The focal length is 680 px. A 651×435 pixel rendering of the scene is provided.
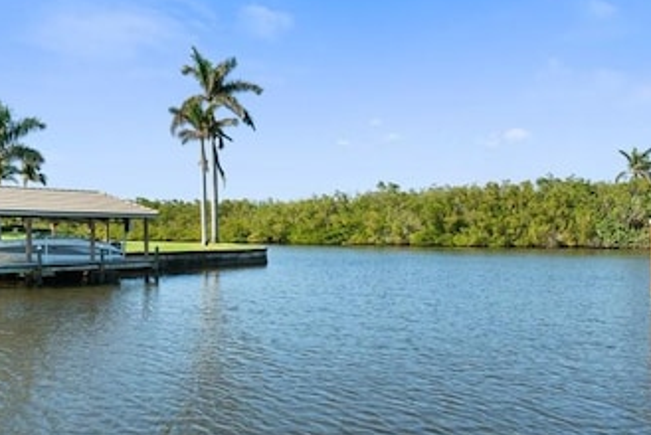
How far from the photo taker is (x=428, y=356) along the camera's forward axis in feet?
40.5

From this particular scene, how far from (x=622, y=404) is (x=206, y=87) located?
35.2 metres

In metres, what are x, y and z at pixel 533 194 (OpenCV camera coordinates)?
(20.13, -2.16, 65.04)

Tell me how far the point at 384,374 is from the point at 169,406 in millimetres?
3479

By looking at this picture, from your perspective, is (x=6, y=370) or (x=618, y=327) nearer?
(x=6, y=370)

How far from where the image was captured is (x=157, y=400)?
374 inches

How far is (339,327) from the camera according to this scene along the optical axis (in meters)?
15.7

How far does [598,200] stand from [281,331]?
2121 inches

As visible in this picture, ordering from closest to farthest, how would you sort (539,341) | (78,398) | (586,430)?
(586,430) → (78,398) → (539,341)

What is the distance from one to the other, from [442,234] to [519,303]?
1784 inches

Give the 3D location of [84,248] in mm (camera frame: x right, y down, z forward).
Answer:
(-9709, 1268, 28067)

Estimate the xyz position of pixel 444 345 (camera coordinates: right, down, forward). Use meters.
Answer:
(2.40, 2.57, 13.54)

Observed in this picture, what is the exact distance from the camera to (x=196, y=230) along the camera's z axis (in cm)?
6756

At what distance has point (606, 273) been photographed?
3216 centimetres

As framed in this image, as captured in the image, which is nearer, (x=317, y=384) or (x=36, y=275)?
(x=317, y=384)

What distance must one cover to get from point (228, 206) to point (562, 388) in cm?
6537

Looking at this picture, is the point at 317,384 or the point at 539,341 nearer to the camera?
the point at 317,384

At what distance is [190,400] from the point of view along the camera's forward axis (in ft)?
31.2

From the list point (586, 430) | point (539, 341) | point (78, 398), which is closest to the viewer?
point (586, 430)

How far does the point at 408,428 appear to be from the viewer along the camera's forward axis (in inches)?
317

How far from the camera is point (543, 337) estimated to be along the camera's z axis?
14328 mm

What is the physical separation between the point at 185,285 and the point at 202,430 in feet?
62.4

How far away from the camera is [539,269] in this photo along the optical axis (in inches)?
1358
